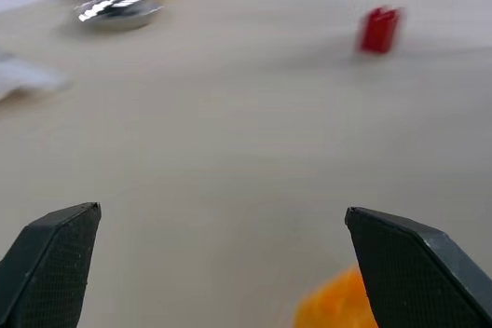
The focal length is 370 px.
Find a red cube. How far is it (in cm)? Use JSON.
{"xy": [379, 26], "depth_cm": 37.0}
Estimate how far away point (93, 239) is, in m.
0.099
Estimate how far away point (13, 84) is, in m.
0.355
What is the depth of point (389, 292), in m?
0.080
